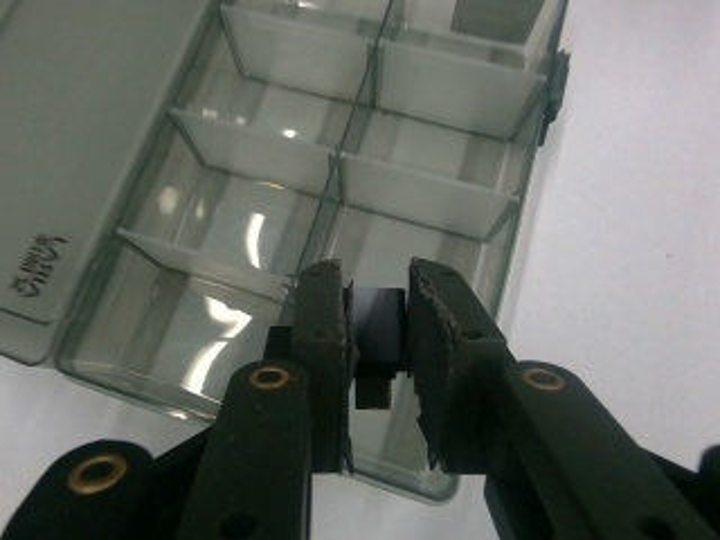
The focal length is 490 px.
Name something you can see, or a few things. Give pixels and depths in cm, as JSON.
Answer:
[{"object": "small black block", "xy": [379, 327], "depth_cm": 9.1}, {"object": "box", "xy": [241, 226], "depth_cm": 20.6}]

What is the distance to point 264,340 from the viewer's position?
194 mm

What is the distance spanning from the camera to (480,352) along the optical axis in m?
0.075

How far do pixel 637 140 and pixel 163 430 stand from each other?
0.235 m

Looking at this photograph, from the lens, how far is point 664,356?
0.642ft

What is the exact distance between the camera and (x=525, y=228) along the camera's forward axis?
0.209 metres

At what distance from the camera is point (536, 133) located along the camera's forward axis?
6.94 inches

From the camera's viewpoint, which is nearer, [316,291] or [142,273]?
[316,291]

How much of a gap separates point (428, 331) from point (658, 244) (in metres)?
0.167

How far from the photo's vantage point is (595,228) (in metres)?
0.209

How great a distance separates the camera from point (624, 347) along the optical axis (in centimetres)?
19.6

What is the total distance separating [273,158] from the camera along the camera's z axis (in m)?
0.186

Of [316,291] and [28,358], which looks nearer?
[316,291]

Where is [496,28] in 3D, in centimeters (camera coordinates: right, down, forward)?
(5.9, -10.6, 21.7)

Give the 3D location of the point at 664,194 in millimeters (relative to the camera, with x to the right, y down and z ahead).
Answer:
(129, -32, 214)

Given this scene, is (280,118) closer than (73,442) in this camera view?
No

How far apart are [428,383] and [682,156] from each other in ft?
0.650
